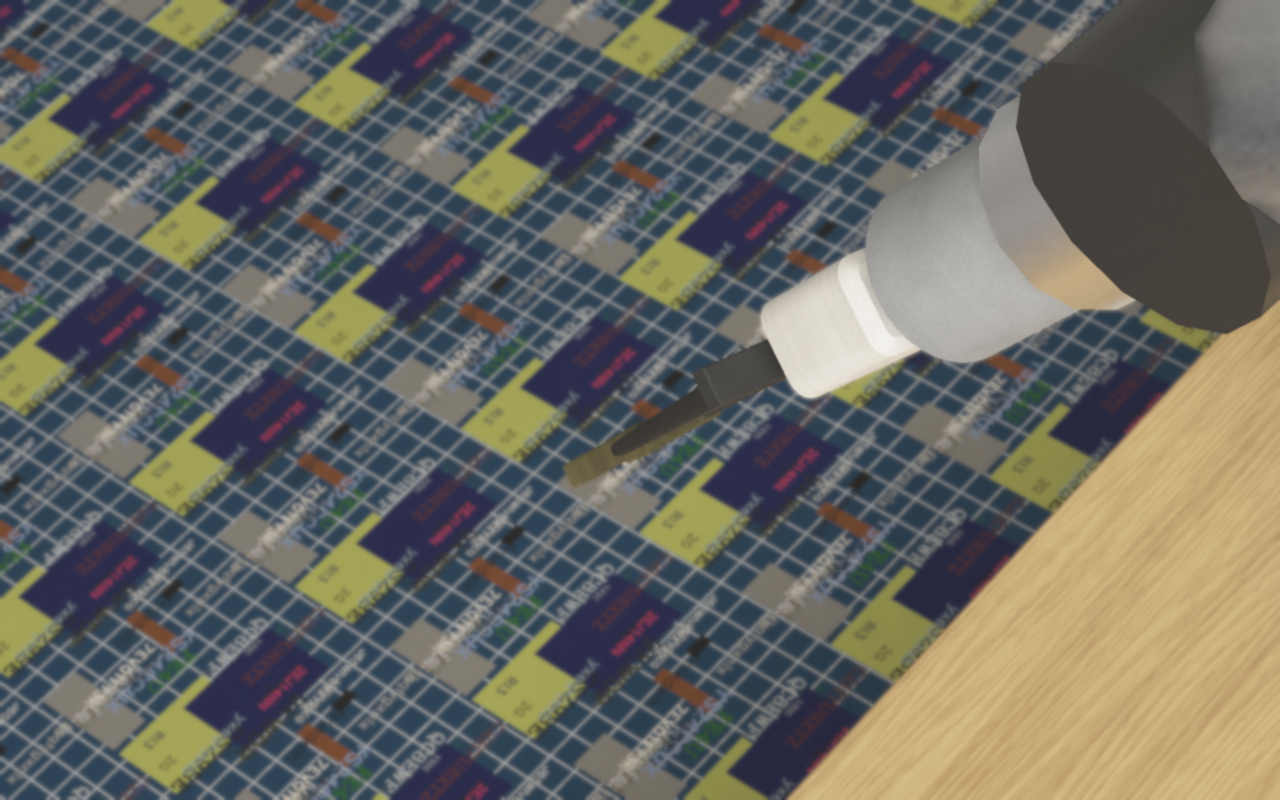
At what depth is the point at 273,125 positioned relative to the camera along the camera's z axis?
2685 millimetres

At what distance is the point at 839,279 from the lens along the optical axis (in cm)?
97.4

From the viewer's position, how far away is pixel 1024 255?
3.021ft

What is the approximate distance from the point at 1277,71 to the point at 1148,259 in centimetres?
10.3

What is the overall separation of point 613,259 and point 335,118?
0.262m

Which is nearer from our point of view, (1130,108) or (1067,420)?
(1130,108)

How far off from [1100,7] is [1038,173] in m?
1.753

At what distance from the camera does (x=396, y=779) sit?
228.6cm

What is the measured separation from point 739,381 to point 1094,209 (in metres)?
0.141

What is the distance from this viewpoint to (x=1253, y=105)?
2.631ft

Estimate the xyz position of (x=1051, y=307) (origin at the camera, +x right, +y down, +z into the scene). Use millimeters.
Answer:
(102, -23, 942)

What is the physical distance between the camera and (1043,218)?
91.0 centimetres

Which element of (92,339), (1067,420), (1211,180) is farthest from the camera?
(92,339)

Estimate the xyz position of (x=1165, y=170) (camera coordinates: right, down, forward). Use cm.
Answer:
(11.9, -5.2, 85.5)

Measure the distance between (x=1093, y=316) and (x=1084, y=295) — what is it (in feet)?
4.999

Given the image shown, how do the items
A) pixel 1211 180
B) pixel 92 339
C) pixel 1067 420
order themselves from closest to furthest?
pixel 1211 180
pixel 1067 420
pixel 92 339

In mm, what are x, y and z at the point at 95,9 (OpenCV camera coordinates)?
(-403, -289, 2800)

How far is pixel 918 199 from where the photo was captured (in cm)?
95.7

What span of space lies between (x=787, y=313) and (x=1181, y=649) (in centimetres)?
50.8

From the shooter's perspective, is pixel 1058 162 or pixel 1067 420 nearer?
pixel 1058 162

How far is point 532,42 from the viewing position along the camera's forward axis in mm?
2697

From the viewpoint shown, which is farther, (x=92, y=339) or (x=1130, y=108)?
(x=92, y=339)

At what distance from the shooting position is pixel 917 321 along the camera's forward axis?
0.964 meters
